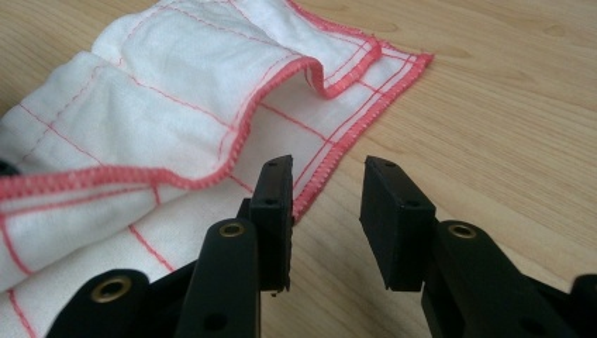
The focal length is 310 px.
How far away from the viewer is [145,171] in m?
0.12

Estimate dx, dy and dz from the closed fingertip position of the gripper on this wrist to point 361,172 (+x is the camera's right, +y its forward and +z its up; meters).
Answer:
(0.022, 0.036, 0.005)

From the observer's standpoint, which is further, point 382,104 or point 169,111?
point 382,104

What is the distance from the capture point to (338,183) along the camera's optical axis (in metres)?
0.14

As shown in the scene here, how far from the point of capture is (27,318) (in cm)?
11.6

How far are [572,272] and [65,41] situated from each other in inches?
12.32

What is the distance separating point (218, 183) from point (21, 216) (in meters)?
0.07

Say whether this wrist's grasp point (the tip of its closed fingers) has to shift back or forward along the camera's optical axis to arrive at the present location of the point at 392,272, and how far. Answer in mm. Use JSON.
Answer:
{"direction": "back", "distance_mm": 37}

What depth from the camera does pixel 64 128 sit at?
0.498 feet

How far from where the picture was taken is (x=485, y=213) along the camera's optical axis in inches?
5.36

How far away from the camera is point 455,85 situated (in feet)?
0.59

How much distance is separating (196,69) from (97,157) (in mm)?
63

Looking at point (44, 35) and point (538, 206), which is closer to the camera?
point (538, 206)

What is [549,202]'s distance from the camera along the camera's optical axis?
0.453 ft

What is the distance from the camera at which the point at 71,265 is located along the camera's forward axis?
0.416 ft

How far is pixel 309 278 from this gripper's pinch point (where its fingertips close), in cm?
3.9

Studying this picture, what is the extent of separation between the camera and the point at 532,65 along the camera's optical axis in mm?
188

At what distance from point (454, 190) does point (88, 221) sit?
0.16 meters

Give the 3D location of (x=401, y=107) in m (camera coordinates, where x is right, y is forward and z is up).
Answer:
(0.058, 0.171, 0.034)

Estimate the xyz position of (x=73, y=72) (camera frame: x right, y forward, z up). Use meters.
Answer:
(-0.118, 0.160, 0.051)

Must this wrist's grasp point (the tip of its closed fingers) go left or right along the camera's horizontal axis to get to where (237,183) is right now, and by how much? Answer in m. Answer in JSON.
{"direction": "left", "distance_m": 0.038}

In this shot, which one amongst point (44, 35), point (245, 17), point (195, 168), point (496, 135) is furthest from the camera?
point (44, 35)

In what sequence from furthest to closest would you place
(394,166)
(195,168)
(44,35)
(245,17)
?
(44,35)
(245,17)
(195,168)
(394,166)

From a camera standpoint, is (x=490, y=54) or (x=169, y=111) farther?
(x=490, y=54)

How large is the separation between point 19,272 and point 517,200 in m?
0.21

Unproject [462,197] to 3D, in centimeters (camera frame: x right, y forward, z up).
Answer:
(7.6, 14.0, -1.3)

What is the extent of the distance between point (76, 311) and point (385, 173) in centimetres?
7.3
